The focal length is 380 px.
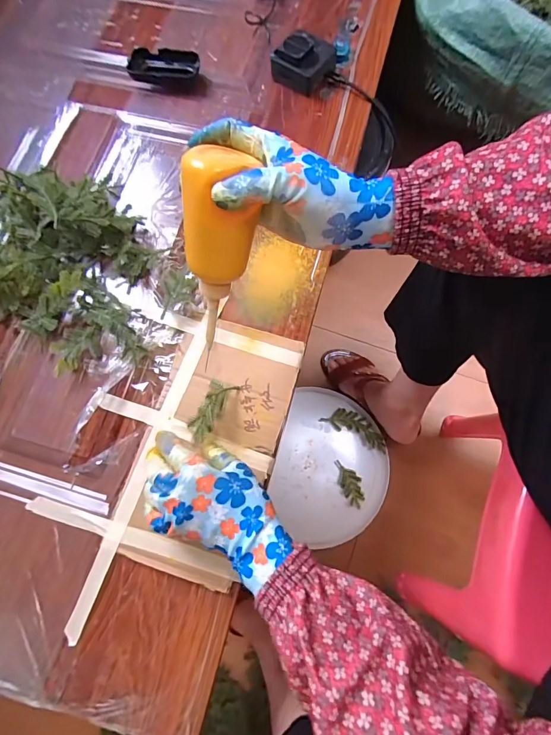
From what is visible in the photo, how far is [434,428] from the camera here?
78.2 cm

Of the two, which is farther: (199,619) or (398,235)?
(199,619)

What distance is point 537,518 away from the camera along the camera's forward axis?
0.458 m

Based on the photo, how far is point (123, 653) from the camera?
0.397m

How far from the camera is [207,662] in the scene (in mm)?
385

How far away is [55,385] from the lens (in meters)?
0.470

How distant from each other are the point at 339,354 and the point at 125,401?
18.63 inches

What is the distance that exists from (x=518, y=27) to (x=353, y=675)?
824 millimetres

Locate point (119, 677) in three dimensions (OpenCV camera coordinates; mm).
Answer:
(-160, 317, 389)

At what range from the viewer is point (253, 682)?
25.83 inches

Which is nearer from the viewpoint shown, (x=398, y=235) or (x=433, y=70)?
(x=398, y=235)

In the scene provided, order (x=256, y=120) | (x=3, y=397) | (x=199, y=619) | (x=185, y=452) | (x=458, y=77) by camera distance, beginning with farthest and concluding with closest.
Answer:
(x=458, y=77), (x=256, y=120), (x=3, y=397), (x=199, y=619), (x=185, y=452)

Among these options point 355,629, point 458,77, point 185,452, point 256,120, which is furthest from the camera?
point 458,77

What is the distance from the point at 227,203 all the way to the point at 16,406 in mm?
382

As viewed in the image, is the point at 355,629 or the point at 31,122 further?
the point at 31,122

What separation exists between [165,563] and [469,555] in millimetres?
603

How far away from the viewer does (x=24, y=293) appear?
47.0cm

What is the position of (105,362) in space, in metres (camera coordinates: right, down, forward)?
(-0.212, -0.006, 0.475)

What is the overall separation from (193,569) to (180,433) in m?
0.145

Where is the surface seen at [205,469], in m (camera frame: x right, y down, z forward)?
(-0.064, 0.093, 0.347)

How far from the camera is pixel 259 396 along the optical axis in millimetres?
452

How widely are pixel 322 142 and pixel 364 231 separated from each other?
36.9cm

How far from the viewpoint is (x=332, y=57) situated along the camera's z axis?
566mm
